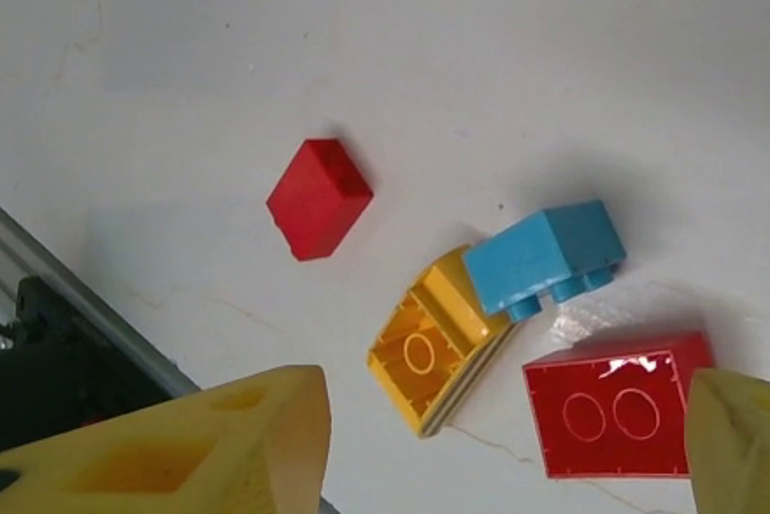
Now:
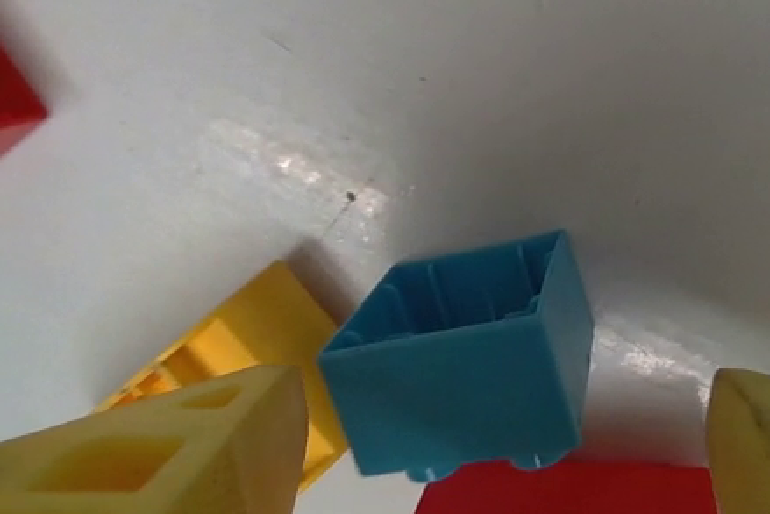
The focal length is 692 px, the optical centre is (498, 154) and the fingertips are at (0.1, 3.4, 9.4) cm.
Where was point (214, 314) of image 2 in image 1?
[433, 265]
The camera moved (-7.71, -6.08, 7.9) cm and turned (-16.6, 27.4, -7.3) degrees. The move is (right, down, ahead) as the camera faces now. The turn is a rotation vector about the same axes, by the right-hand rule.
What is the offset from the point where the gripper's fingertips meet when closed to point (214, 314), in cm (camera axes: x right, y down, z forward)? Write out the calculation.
In image 1: (433, 265)
Lens distortion: small
Without the rotation = (433, 265) rotated by (16.6, -27.4, 7.3) degrees = (49, 26)
Disparity in y = 26 - 314 = -288 px
Pixels from centre = 26 - 154 = -128 px
Depth = (focal length * move down - pixels from centre * move ahead) / disparity = (692 * (-6.08) - (-128) * 7.9) / (-288) = (-4207.36 - (-1011.2)) / (-288) = -3196.16 / (-288) = 11.1 cm
Right of the camera = (x - centre x) * depth / focal length = (214 - 498) * 11.1 / 692 = -4.6 cm
Down from the camera = (y - centre y) * depth / focal length = (314 - 154) * 11.1 / 692 = 2.6 cm
Offset = (right, down, depth) - fingertips = (-4.6, 2.6, 11.1) - (0.1, 3.4, 9.4) = (-4.7, -0.8, 1.7) cm
Is that point where the fingertips would close? no
